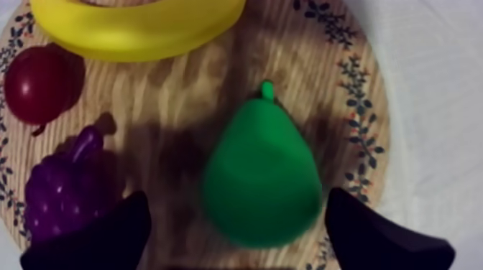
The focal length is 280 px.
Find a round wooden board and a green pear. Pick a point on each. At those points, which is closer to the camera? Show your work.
Round wooden board: pixel (172, 93), depth ≈ 16.6 cm
Green pear: pixel (262, 176), depth ≈ 12.8 cm
Depths: 12.8 < 16.6
Closer: green pear
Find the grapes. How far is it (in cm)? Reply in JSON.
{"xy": [65, 186], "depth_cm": 12.3}
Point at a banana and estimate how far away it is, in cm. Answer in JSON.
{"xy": [136, 29], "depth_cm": 12.8}
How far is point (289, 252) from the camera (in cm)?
18.3
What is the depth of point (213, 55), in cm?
16.5
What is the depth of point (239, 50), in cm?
16.6
